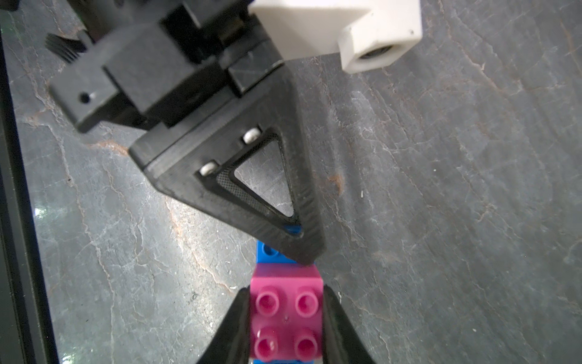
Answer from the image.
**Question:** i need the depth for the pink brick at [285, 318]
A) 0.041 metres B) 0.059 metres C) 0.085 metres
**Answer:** C

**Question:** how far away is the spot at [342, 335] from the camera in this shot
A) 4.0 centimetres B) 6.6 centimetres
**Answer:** B

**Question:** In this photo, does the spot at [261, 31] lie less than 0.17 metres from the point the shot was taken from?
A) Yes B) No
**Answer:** A

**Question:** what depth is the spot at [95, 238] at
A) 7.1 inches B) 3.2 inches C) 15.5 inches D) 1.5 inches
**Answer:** A

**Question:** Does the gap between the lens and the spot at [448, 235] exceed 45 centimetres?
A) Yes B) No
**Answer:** B

